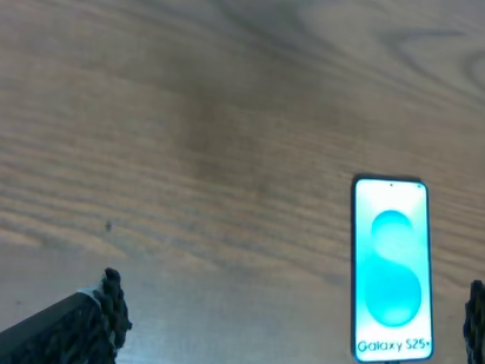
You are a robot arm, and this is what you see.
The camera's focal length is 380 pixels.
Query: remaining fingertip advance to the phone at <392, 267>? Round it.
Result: 19 centimetres
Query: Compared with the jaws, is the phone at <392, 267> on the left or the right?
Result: Right
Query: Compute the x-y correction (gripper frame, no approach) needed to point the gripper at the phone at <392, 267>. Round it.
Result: Right by 8 centimetres and down by 15 centimetres
